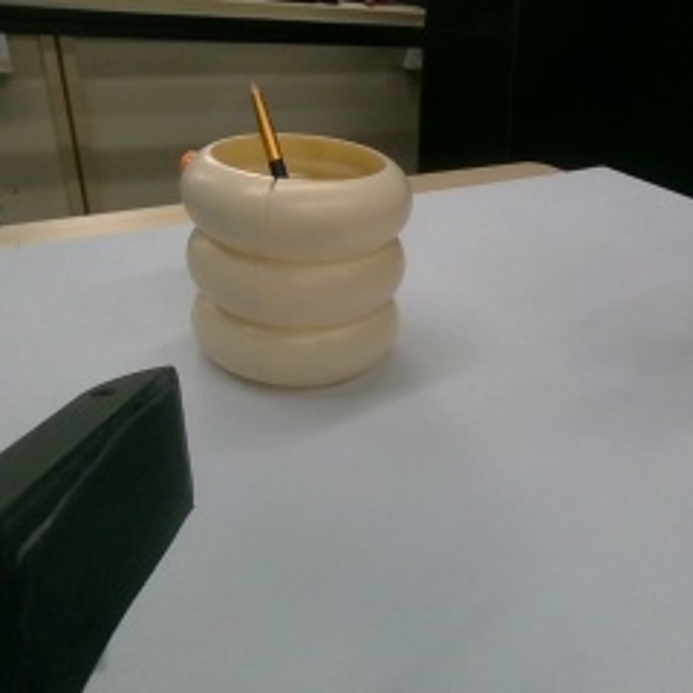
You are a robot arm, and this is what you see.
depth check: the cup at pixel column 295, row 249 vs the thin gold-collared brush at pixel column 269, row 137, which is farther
The thin gold-collared brush.
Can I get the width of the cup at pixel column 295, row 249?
0.10 m.
